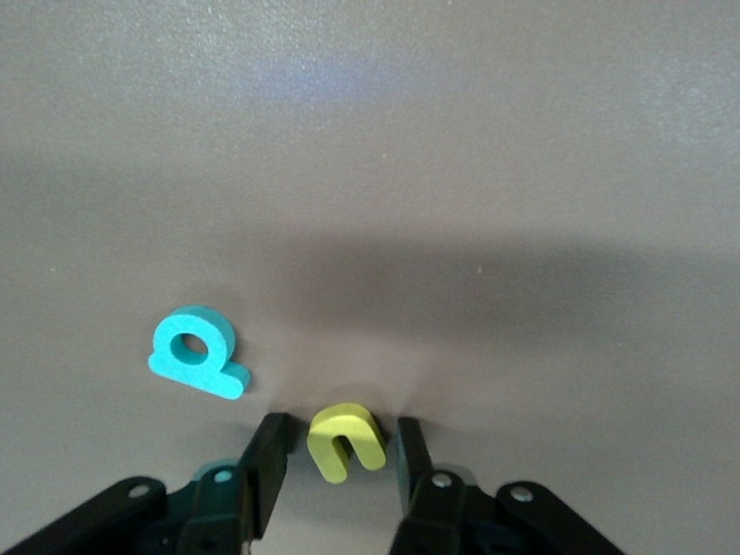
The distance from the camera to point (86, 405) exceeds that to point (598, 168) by one inch.
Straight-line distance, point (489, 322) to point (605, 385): two inches.
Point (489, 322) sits six inches from the camera.
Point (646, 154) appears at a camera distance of five inches.
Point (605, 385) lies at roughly six inches from the camera.
